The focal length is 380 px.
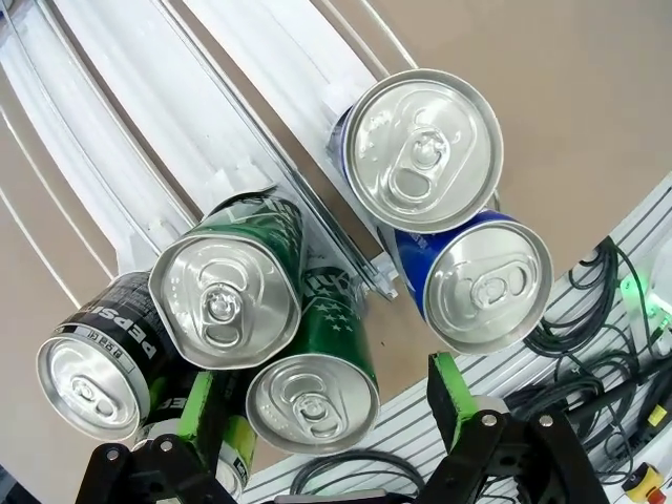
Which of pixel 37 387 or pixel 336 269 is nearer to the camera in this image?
pixel 336 269

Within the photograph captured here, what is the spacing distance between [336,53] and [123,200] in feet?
0.585

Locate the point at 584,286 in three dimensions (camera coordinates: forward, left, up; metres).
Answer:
(0.424, -0.331, -0.041)

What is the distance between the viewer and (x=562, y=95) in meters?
0.238

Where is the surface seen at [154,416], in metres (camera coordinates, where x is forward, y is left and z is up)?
(0.142, 0.078, -0.070)

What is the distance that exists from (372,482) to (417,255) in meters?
0.528

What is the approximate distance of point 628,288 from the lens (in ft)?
1.405

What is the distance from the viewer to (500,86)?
236mm

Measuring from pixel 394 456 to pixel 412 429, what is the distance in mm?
57

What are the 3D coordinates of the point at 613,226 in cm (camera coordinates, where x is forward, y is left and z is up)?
(26.9, -24.6, 2.5)

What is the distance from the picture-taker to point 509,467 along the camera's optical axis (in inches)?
3.57

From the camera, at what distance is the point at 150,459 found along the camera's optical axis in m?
0.087

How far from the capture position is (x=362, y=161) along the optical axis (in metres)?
0.112

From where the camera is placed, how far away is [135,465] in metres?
0.084

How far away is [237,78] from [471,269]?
7.54 inches

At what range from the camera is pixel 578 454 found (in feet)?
0.247

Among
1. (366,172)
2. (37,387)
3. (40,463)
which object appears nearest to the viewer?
(366,172)

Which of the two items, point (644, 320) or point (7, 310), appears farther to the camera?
point (644, 320)

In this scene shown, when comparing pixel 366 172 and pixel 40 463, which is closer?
pixel 366 172

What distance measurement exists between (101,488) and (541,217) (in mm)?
308

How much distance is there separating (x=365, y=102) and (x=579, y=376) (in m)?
0.548

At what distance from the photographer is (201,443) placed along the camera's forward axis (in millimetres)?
103

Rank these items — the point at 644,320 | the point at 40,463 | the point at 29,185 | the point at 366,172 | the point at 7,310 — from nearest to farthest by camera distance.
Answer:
1. the point at 366,172
2. the point at 29,185
3. the point at 7,310
4. the point at 40,463
5. the point at 644,320
